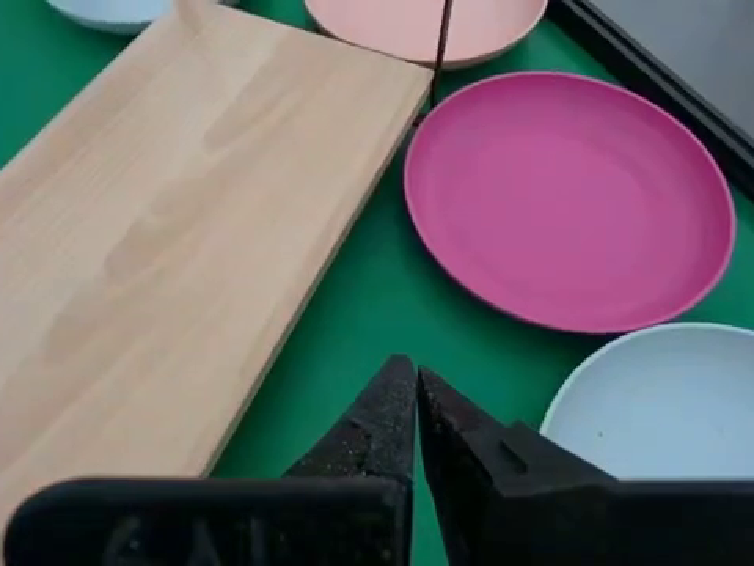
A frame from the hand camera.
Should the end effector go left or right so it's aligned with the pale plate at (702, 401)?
right
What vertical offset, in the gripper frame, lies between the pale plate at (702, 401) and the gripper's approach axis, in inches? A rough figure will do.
4 inches down
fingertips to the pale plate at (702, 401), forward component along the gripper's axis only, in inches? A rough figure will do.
5 inches
